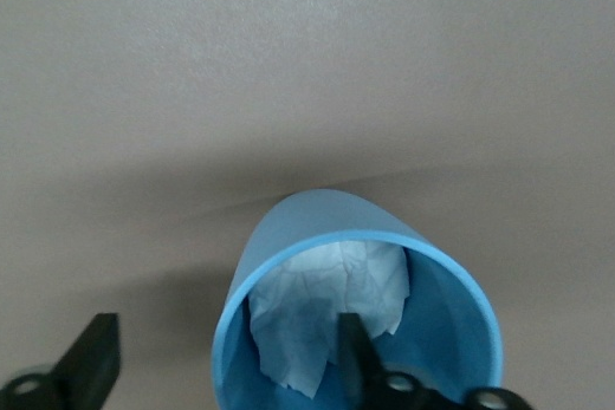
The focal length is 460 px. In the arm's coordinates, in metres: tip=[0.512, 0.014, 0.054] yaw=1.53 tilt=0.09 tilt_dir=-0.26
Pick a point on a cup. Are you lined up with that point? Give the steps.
Cup: pixel (454, 323)
Spot straight below the gripper: (228, 330)
Error right in the picture ≈ 0.078 m
Error up in the picture ≈ 0.007 m
Picture right, in the arm's axes = (cos(yaw), sin(yaw)) = (cos(1.53), sin(1.53)) = (0.041, 0.999)
Picture up, in the arm's axes = (-sin(yaw), cos(yaw)) = (-0.999, 0.041)
Move = error right × picture right + error up × picture up = 0.078 × (0.041, 0.999) + 0.007 × (-0.999, 0.041) = (-0.004, 0.078) m
New position = tip + move = (0.512, 0.014) + (-0.004, 0.078) = (0.508, 0.092) m
Distance to move = √((-0.004)² + 0.078²) = 0.078 m
Lined up (within 0.02 m)? 0.078 ≥ 0.02, so no
